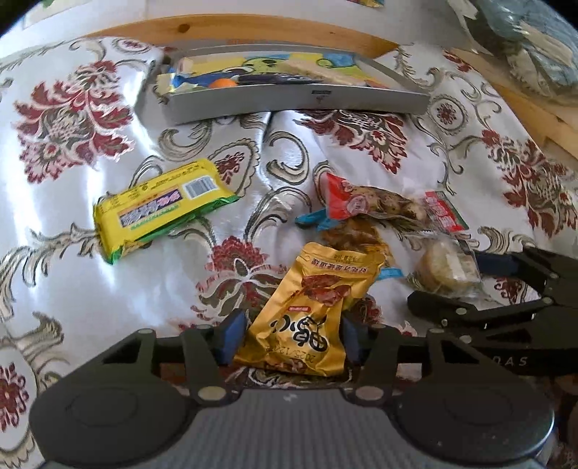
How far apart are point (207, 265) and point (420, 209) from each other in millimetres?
189

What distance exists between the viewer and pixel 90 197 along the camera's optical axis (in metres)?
0.172

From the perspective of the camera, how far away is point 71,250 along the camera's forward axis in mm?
140

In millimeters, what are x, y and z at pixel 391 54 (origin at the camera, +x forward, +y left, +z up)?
(394, -198, 387)

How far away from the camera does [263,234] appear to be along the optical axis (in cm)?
19.9

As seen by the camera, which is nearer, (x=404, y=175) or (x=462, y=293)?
(x=462, y=293)

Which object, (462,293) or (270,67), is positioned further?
(270,67)

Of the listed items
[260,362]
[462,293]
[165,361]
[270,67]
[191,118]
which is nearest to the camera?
[165,361]

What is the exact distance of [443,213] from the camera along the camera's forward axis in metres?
0.235

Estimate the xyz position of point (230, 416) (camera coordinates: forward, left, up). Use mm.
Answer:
(49, 13, -36)

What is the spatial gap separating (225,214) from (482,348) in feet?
0.611

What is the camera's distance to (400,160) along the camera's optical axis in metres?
0.273

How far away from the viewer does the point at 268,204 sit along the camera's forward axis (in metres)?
0.200

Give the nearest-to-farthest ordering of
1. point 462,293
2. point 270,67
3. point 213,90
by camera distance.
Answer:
point 462,293 → point 213,90 → point 270,67

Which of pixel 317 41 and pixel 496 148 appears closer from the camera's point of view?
pixel 496 148

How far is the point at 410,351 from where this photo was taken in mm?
87

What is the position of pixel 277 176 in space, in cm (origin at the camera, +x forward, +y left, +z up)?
(21.7, 1.1, 6.2)

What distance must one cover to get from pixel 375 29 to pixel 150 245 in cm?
67.9

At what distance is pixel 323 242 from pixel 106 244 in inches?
6.45

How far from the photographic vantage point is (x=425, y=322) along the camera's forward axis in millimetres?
162

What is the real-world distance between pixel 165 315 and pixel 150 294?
0.019 metres

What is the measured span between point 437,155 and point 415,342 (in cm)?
28.7

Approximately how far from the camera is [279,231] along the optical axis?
0.676ft
